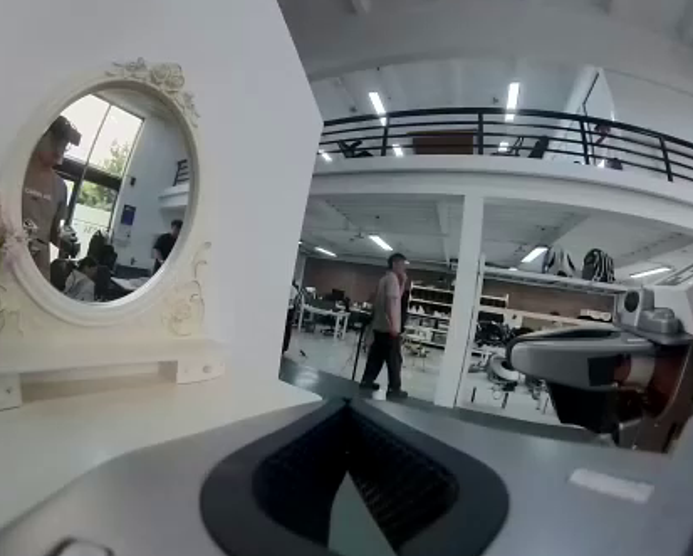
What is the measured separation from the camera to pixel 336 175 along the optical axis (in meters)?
3.396

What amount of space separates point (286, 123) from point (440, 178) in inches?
91.07

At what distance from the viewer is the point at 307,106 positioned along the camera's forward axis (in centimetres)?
118.7

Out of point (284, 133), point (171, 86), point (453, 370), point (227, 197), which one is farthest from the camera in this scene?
point (453, 370)

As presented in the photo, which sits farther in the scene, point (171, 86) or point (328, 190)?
point (328, 190)

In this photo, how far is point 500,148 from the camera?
9.043 feet

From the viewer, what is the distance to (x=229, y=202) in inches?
32.10

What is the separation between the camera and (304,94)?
3.738ft

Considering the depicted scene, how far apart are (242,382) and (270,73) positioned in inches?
46.91

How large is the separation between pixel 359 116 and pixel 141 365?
407.8 centimetres

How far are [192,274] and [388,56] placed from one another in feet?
15.156

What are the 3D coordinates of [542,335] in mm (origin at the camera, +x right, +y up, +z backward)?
(153, -44, -167)

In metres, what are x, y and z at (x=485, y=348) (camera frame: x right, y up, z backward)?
(1.550, -0.782, -2.565)

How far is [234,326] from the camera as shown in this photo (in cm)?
92.4

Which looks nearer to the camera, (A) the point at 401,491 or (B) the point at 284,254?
(A) the point at 401,491

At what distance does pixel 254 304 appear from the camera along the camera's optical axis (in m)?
1.031

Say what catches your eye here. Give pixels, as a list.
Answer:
- mirror [104, 192]

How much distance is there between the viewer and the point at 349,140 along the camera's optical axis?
3519mm
